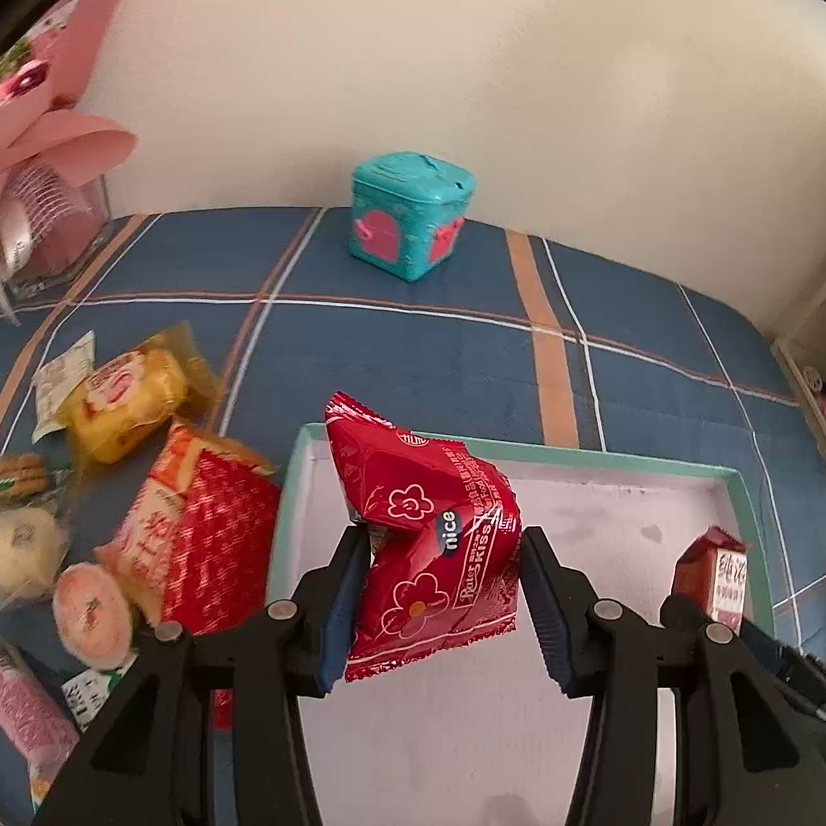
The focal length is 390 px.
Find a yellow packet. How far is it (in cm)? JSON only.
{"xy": [124, 399], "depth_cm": 15.3}
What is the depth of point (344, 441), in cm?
10.1
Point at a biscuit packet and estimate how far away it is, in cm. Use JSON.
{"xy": [712, 572], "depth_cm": 14.6}
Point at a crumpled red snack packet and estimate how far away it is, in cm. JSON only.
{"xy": [430, 541], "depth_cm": 9.5}
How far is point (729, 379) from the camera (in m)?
0.33
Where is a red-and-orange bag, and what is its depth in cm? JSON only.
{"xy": [201, 534], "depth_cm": 13.5}
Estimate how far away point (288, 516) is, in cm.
15.4
